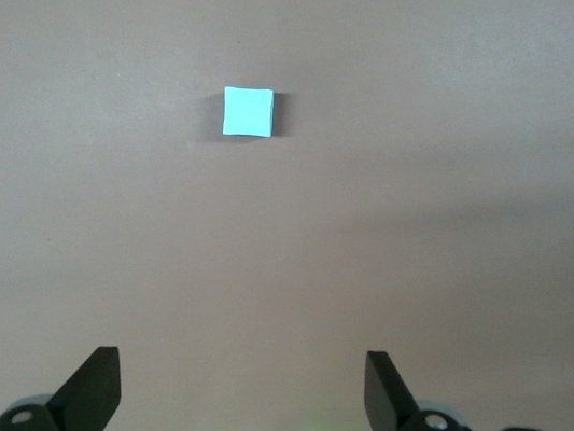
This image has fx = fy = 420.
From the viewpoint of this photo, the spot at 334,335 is 0.653 metres away.
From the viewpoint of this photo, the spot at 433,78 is 0.574 metres away.
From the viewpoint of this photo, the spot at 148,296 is 0.639 metres away.
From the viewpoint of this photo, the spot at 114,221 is 0.613 metres away.
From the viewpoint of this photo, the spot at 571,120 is 0.587 metres away.
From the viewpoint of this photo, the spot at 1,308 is 0.642 metres away.
